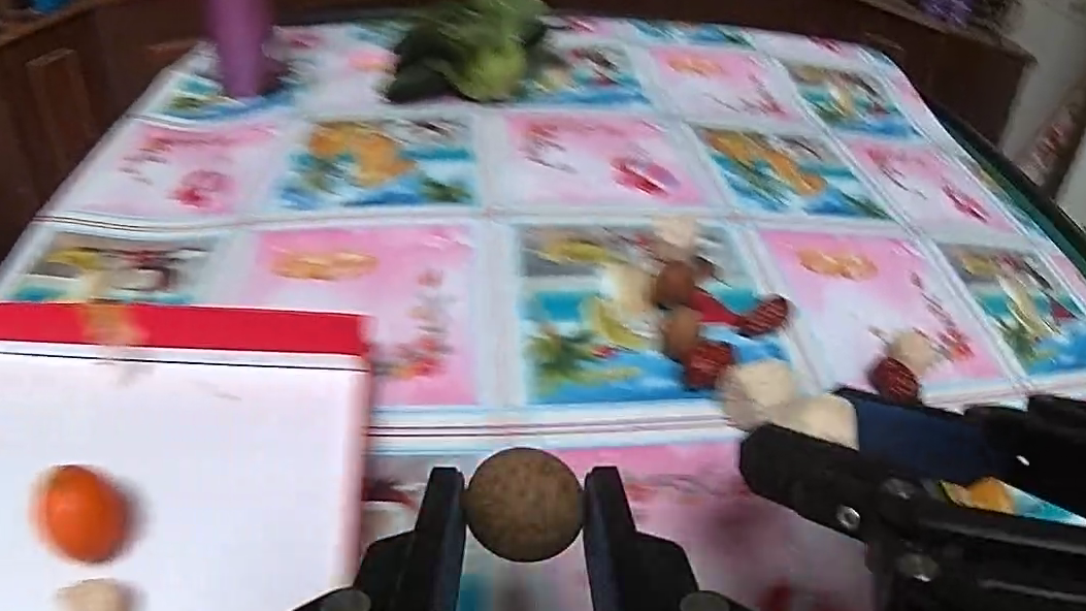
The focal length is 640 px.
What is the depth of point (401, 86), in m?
0.433
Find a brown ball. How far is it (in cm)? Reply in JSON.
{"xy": [524, 504], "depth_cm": 10.7}
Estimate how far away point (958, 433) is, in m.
0.119
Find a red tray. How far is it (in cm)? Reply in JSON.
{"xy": [135, 331], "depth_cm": 23.1}
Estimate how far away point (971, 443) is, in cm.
11.8
